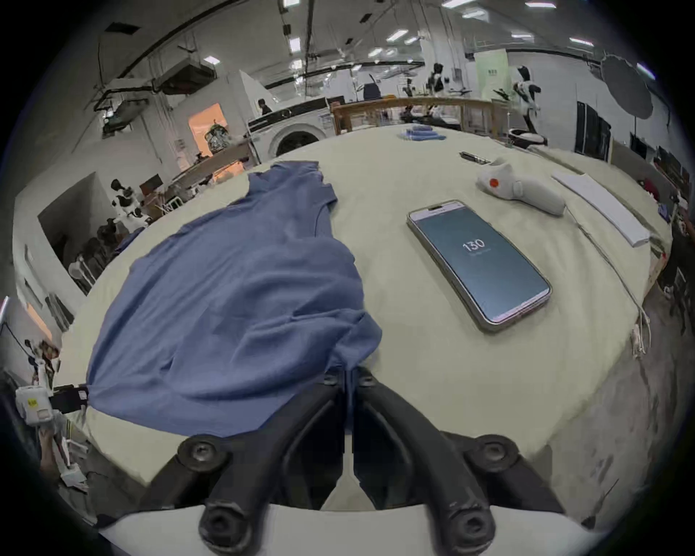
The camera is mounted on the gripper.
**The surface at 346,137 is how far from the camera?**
Measured from the camera, the surface at 346,137 is 80.3 cm away.

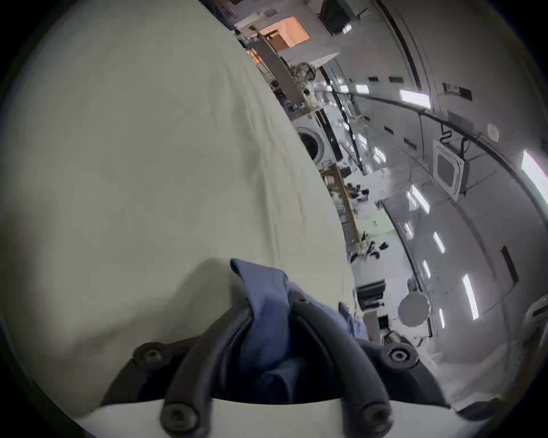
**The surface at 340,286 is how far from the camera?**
Measured from the camera, the surface at 340,286 is 51.9 cm away.

